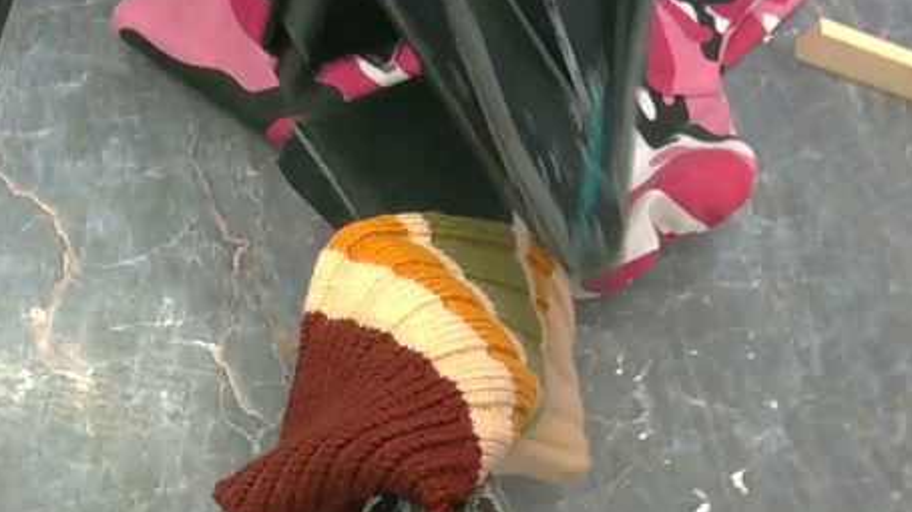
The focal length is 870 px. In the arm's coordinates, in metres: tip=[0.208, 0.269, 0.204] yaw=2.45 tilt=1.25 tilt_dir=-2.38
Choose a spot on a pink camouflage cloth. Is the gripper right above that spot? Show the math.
Pink camouflage cloth: at (191, 13)
Where the gripper would land: (442, 475)
Offset right in the image ~ -0.054 m
Offset up in the image ~ 0.227 m
Image right, in the arm's axes = (cos(yaw), sin(yaw)) = (cos(2.45), sin(2.45)) = (-0.770, 0.638)
Image up, in the arm's axes = (-sin(yaw), cos(yaw)) = (-0.638, -0.770)
Move = offset right * image right + offset up * image up = -0.054 * (-0.770, 0.638) + 0.227 * (-0.638, -0.770) = (-0.103, -0.209) m
Goal = tip + move = (0.208, 0.269) + (-0.103, -0.209) = (0.105, 0.060) m
Length of the move = sqrt((-0.103)**2 + (-0.209)**2) = 0.233 m
Lined up (within 0.02 m)? 0.233 >= 0.02, so no
